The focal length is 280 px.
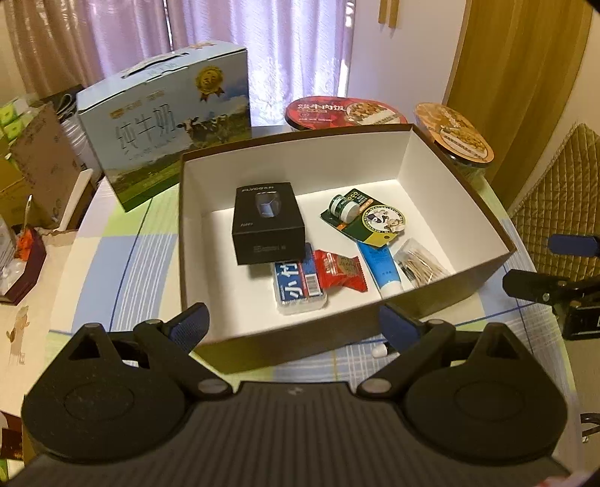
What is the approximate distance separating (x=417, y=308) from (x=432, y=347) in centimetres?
21.5

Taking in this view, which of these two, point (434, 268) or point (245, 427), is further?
point (434, 268)

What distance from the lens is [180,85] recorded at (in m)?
0.343

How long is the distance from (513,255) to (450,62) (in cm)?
43.2

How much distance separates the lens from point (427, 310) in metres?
0.296

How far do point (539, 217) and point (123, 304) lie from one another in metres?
1.087

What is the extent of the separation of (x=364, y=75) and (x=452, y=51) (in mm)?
658

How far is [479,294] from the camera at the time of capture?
0.339 m

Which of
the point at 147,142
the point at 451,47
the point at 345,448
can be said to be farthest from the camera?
the point at 451,47

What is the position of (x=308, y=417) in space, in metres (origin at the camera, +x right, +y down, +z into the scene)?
(0.002, 0.037, 0.051)

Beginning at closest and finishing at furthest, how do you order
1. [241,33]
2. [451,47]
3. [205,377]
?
1. [205,377]
2. [451,47]
3. [241,33]

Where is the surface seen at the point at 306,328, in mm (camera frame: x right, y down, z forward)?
(6, 67, 211)

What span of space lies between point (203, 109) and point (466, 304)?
489 mm

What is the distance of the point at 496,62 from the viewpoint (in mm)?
428

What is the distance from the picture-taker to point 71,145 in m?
0.937

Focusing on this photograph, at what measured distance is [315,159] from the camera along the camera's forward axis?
394 mm

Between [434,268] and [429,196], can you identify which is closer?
[434,268]

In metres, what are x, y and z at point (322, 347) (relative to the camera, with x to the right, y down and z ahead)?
(0.026, 0.109, 0.276)

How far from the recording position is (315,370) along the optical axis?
28.9 cm

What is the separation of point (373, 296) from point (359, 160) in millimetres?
208

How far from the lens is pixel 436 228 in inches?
15.20

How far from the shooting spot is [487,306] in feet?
1.073
